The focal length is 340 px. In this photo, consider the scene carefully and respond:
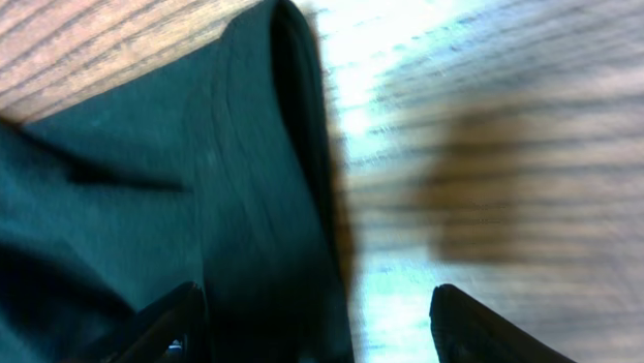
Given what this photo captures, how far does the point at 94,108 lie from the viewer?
130 mm

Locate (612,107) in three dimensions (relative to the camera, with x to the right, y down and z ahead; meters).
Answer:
(0.077, -0.020, 0.089)

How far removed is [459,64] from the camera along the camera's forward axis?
9.6 centimetres

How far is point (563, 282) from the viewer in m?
0.103

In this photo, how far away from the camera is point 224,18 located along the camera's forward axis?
0.362 ft

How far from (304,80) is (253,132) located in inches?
0.93

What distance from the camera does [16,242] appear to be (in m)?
0.156

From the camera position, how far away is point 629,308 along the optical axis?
0.100 metres

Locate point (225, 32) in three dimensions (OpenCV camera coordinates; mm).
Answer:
(-31, -49, 108)

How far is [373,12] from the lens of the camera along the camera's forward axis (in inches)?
3.88

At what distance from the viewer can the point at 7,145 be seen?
144 mm

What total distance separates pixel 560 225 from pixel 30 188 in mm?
202

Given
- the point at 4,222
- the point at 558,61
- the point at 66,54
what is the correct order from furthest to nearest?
the point at 4,222 > the point at 66,54 > the point at 558,61

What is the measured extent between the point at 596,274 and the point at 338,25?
0.352ft

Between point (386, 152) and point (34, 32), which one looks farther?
point (34, 32)

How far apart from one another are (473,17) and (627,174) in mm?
60

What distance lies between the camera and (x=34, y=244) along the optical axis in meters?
0.154

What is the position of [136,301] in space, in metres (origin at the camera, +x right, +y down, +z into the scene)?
(-0.079, 0.051, 0.142)

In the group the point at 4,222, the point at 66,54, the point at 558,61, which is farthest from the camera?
the point at 4,222

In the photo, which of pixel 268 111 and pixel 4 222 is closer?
pixel 268 111

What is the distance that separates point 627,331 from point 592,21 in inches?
3.54

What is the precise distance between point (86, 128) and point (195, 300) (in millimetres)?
91

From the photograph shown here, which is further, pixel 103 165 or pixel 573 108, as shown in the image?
pixel 103 165
